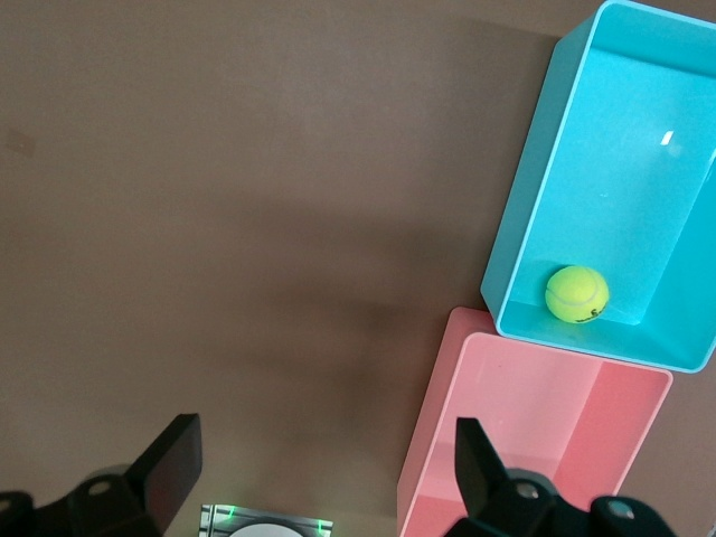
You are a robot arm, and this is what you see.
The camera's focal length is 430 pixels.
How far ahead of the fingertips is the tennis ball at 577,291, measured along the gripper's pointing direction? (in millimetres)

About 329 millimetres, forward only.

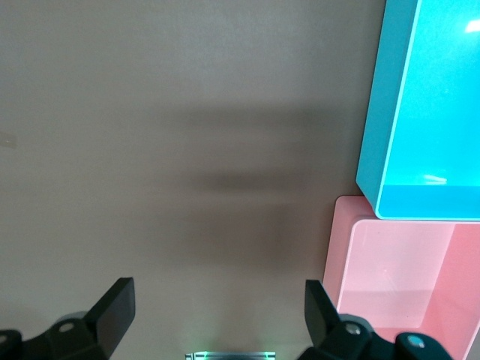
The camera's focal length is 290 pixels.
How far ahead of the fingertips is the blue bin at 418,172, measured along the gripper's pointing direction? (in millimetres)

About 320 millimetres, forward only.

